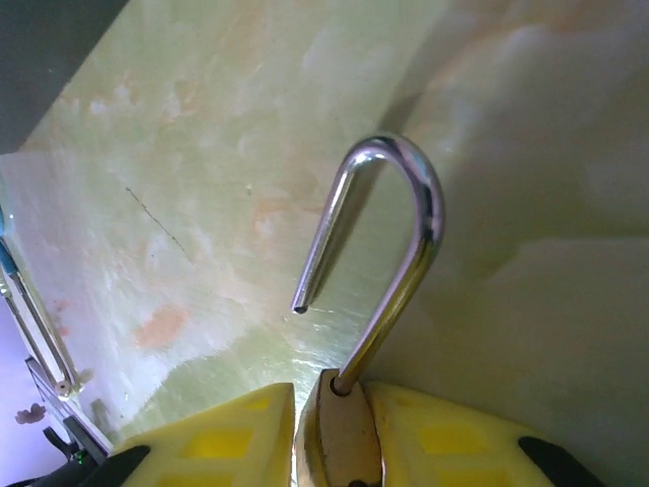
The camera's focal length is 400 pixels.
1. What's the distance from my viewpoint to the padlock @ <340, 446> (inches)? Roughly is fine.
3 in
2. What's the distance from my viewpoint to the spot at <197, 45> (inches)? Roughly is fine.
4 in
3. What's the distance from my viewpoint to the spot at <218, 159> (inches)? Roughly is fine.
4 in
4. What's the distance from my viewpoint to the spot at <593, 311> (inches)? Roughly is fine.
2 in
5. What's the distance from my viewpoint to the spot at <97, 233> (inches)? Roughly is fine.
7 in
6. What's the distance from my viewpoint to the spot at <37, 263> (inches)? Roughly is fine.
12 in
